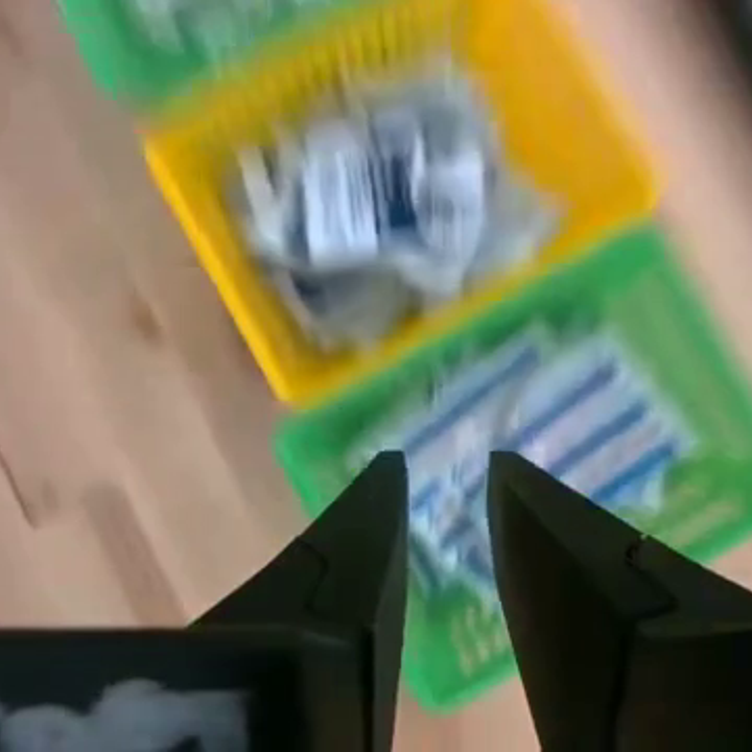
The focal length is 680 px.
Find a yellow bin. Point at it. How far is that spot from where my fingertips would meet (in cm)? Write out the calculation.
Where the fingertips would meet: pixel (462, 487), depth ≈ 10.9 cm
Yellow bin: pixel (571, 145), depth ≈ 26.3 cm
Forward = object depth - fingertip depth = 26.3 - 10.9 = 15.4 cm
Right of the fingertips ≈ 5.7 cm
Down from the fingertips ≈ -10.7 cm
Distance = √(forward² + right² + down²) = √(15.4² + 5.7² + (-10.7)²) = 19.6 cm
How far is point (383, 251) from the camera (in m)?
0.24
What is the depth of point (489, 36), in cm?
27.1
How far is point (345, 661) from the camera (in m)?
0.05
